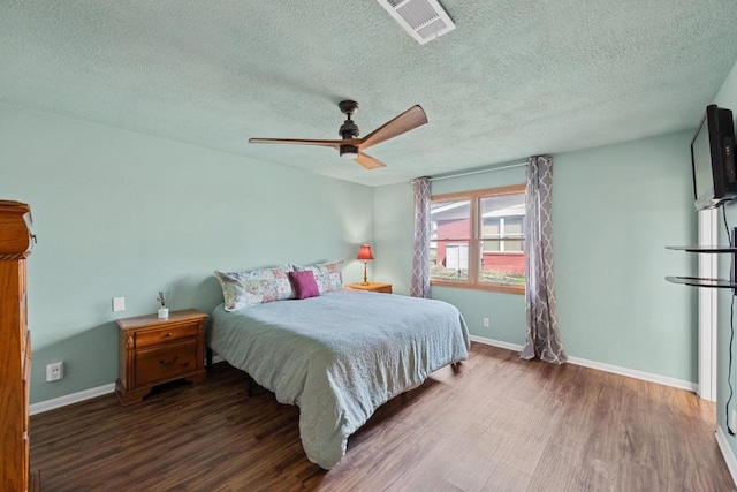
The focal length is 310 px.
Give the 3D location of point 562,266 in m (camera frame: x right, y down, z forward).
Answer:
(2.20, 0.23, 3.50)

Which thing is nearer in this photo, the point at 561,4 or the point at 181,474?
the point at 561,4

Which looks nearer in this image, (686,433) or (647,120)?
(686,433)

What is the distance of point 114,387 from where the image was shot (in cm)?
274

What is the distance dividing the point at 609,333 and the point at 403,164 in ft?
9.61

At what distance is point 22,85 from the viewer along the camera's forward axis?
2.06 m

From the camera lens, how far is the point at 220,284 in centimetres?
335

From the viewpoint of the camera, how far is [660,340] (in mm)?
2934

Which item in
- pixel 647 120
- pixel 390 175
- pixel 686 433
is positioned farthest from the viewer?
pixel 390 175

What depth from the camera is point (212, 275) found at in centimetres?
341

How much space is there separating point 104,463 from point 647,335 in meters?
4.47

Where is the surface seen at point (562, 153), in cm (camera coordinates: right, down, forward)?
(220, -104, 350)

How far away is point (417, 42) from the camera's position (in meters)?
1.61

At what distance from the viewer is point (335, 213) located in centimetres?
476

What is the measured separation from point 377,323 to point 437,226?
263 centimetres

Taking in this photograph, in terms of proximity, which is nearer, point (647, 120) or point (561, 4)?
point (561, 4)

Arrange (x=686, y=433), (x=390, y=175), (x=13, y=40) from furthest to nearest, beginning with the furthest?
(x=390, y=175)
(x=686, y=433)
(x=13, y=40)

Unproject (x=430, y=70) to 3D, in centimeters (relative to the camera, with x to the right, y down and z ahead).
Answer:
(37, -106, 187)

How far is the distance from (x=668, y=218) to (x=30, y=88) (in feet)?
17.1

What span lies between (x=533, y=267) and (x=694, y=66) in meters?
2.19

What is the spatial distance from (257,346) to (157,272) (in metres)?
1.43

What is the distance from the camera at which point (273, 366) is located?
88.5 inches

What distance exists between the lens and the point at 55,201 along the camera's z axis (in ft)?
8.20
